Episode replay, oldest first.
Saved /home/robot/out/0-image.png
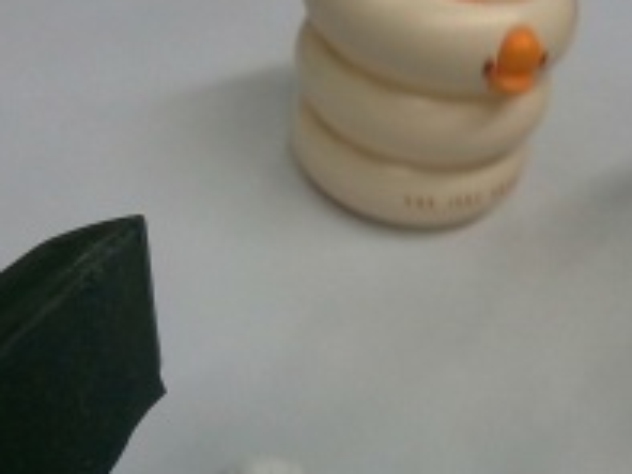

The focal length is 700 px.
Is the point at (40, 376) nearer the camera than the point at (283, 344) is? Yes
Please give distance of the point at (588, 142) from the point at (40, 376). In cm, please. I'd say 32 cm.
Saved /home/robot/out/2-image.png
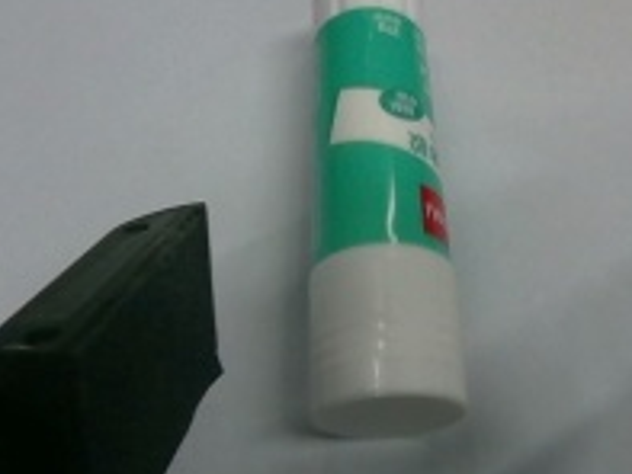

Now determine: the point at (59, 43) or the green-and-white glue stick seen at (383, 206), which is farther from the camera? The point at (59, 43) is further.
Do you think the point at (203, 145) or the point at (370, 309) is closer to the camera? I'd say the point at (370, 309).
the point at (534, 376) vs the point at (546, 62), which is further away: The point at (546, 62) is the farther one.
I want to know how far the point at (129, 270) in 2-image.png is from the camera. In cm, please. The camera is 8 cm from the point at (129, 270) in 2-image.png.
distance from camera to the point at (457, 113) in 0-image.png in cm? It's about 24 cm away.
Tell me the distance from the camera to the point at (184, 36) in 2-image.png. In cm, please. Somewhere near 17 cm.
